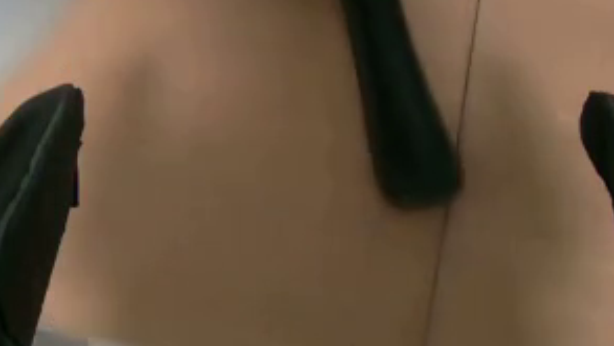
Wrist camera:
the spoon at (363, 3) depth (from camera) (centimeters): 18
depth reading for point (110, 313) (centimeters): 17
viewer distance to point (531, 225) (centimeters): 18
lens-to-point (459, 76) distance (centimeters): 20
sensor-to-point (145, 59) distance (centimeters): 20
point (550, 124) distance from lens (centimeters): 19
